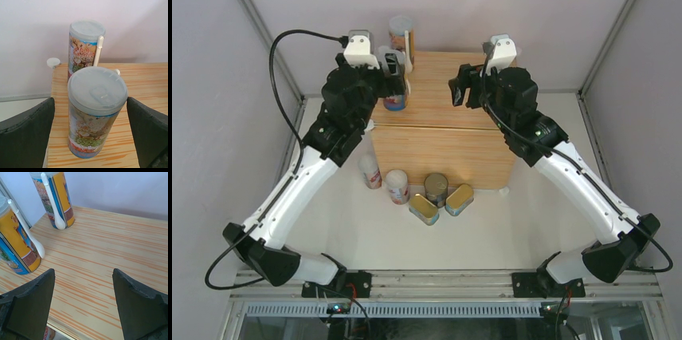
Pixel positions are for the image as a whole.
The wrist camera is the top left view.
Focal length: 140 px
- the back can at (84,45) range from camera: 9.2 inches.
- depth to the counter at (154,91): 13.5 inches.
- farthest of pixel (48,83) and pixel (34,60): Pixel (48,83).
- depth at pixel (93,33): 9.0 inches.
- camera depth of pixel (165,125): 2.8 inches.
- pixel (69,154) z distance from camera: 8.9 inches.
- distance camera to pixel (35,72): 23.5 inches.
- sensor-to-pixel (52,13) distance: 16.9 inches.
